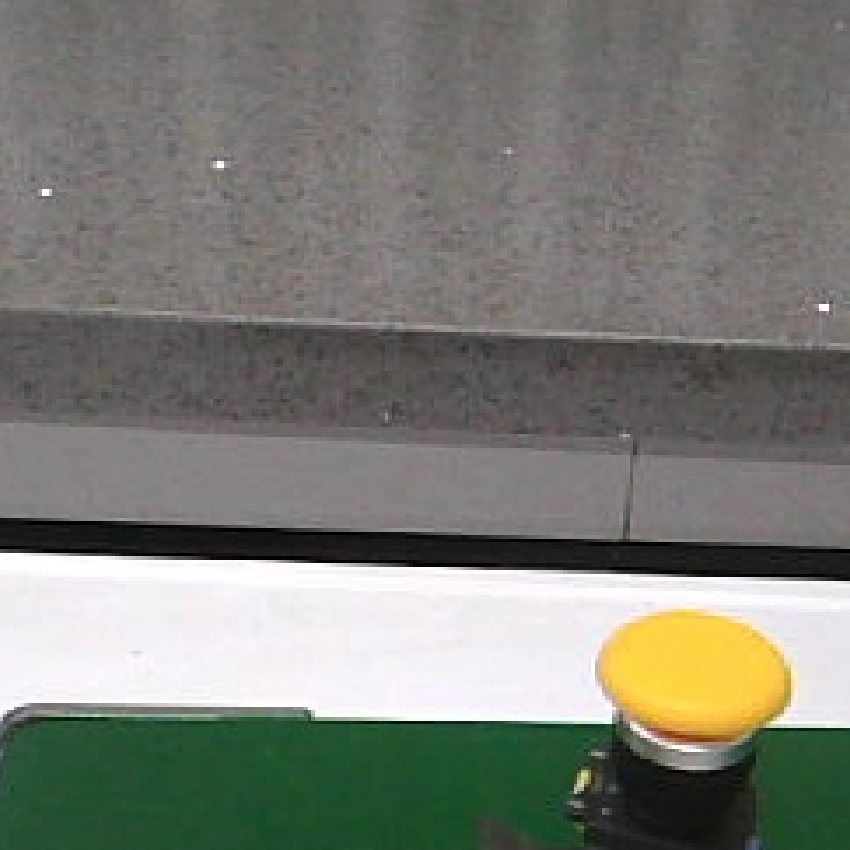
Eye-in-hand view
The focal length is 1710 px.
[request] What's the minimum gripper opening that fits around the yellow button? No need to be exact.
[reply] Roughly 4 centimetres.
